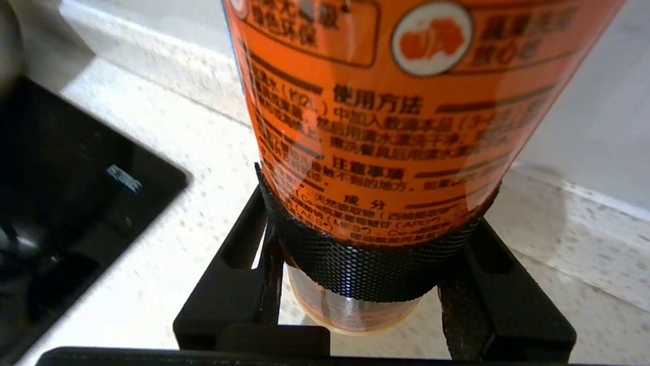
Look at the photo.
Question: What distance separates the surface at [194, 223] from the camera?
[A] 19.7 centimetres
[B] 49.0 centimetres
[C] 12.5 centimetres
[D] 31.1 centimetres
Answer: A

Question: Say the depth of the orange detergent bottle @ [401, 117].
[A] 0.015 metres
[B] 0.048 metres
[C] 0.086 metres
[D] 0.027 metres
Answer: B

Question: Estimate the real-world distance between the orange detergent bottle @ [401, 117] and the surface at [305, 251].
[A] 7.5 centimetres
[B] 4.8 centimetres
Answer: B

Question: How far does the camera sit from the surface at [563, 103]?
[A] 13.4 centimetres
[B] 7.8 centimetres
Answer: A

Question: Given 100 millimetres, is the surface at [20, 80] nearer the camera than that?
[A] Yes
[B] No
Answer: B

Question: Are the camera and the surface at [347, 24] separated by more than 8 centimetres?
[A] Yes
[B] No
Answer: B

